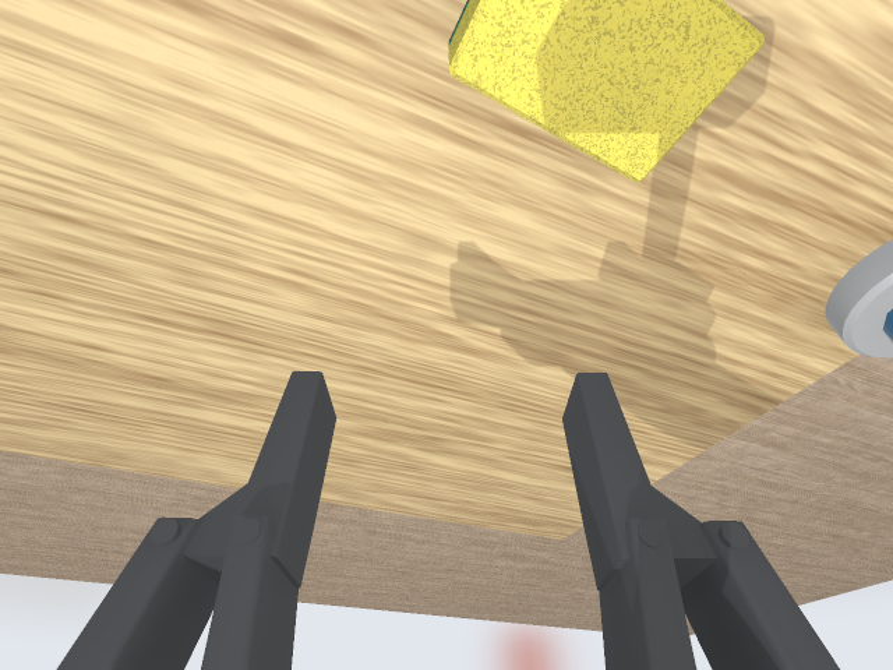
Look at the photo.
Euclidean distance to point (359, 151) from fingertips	5.2 inches
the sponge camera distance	5.8 inches
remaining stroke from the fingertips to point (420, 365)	5.0 inches
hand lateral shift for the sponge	2.0 inches right
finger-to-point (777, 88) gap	7.3 inches
